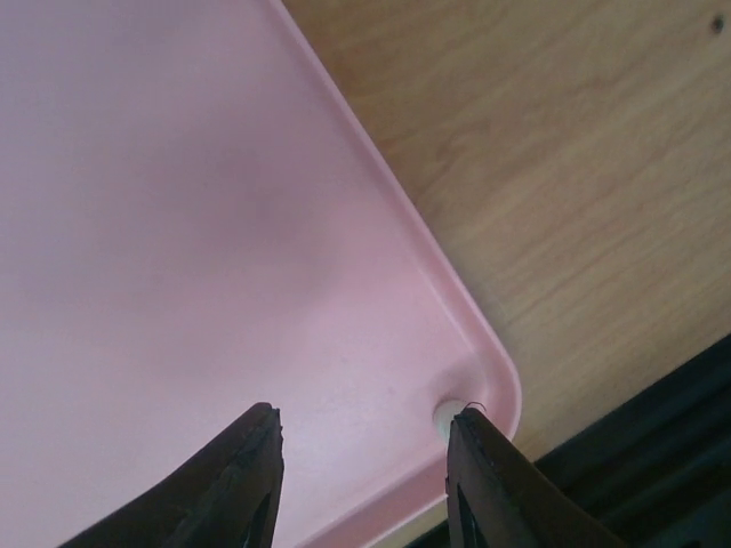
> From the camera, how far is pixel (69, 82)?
The camera is 14.2 centimeters from pixel (69, 82).
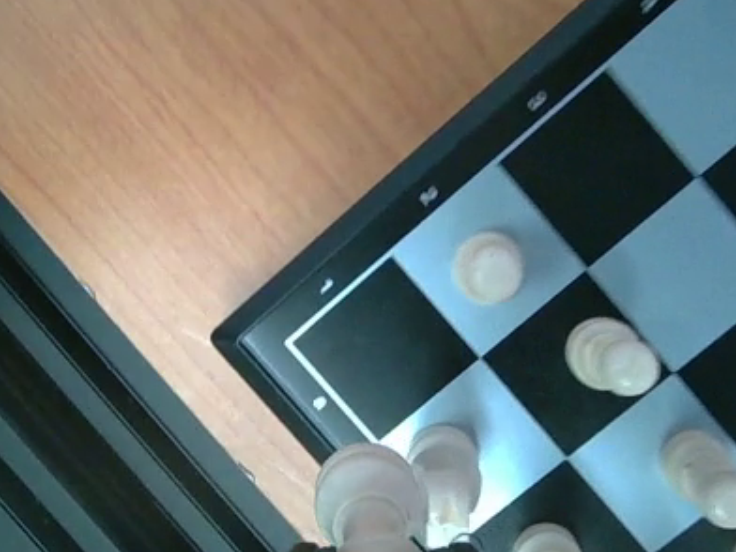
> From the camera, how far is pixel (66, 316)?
The camera is 22.5 centimeters from pixel (66, 316).
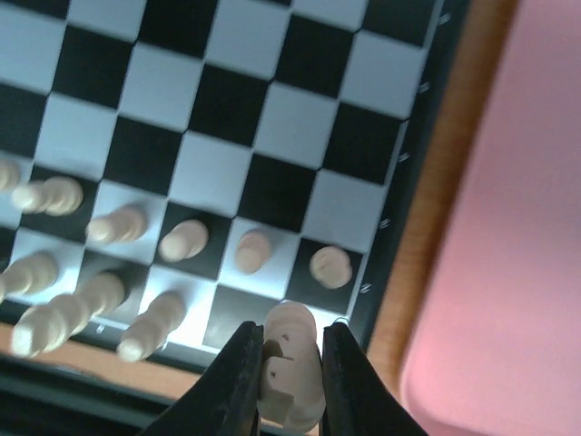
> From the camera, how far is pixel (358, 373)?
The camera is 6.4 centimeters from pixel (358, 373).
